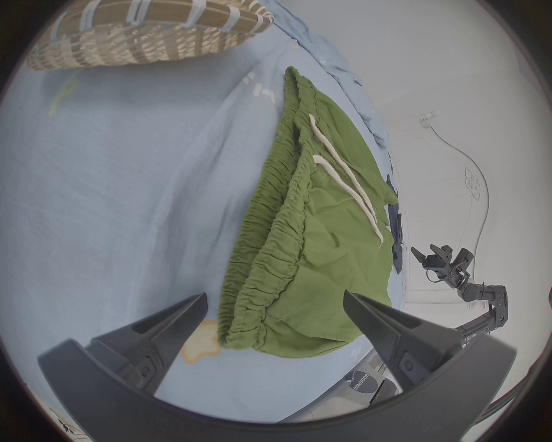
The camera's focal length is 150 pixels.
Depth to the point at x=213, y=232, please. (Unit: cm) 9.6
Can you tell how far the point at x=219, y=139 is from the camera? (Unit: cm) 10.6
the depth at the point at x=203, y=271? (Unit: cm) 8.8
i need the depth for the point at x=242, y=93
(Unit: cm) 12.4
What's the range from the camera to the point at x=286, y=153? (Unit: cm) 13.8
